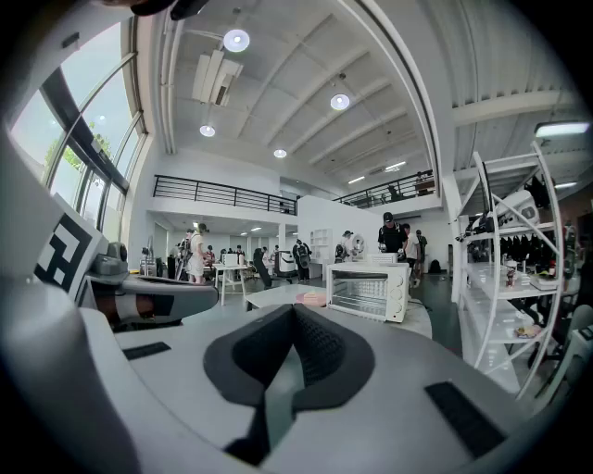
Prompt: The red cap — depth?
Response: red cap not found

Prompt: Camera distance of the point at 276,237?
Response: approximately 6.83 metres

